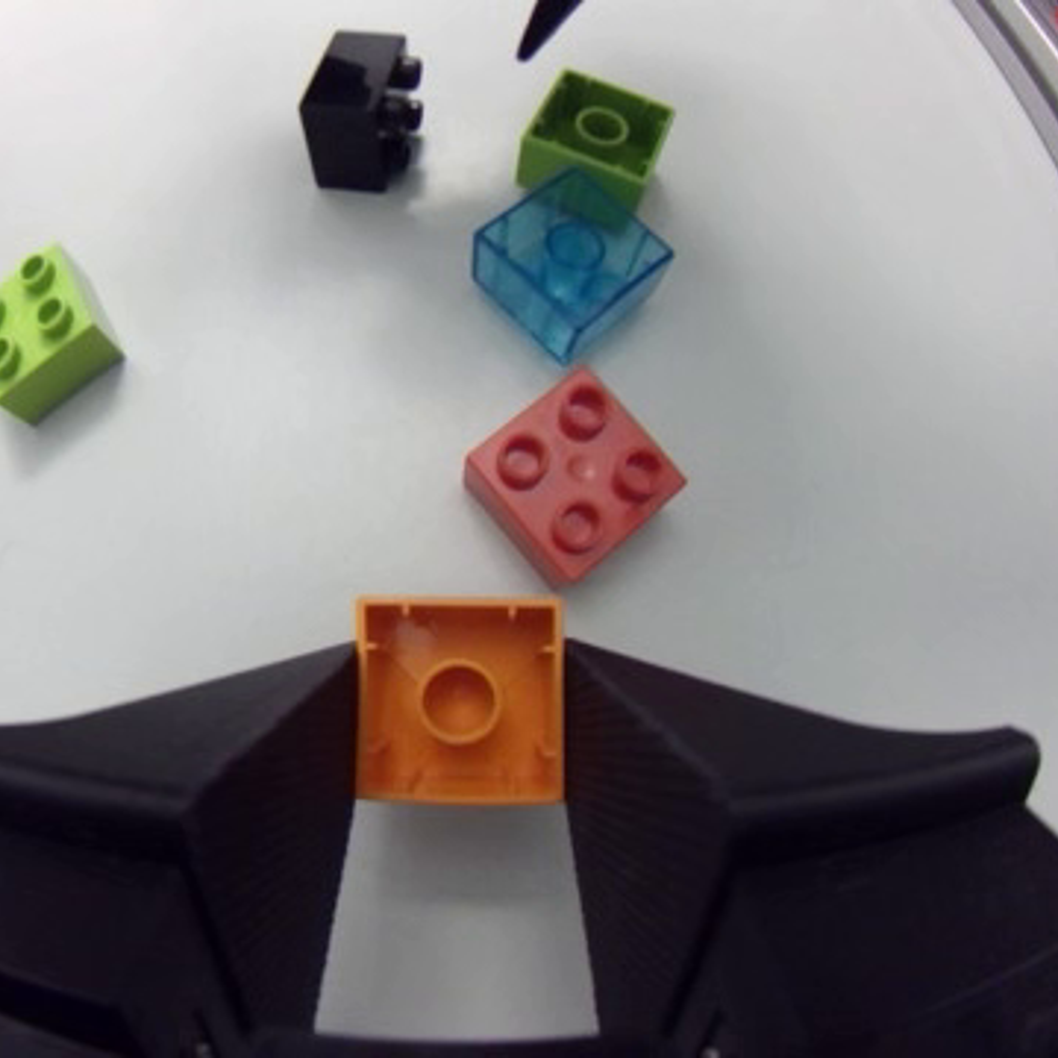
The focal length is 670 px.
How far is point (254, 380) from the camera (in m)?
0.148
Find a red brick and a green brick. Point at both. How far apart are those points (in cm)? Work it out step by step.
Red brick: at (574, 474), depth: about 12.5 cm
Green brick: at (601, 136), depth: about 15.3 cm
Difference in the image plane: about 8.9 cm
Depth difference = 15.3 - 12.5 = 2.8 cm
Total distance = sqrt(difference in the image plane^2 + depth difference^2) = sqrt(8.9^2 + 2.8^2) = 9.3 cm
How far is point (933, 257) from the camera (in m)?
0.164
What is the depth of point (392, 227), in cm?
15.9
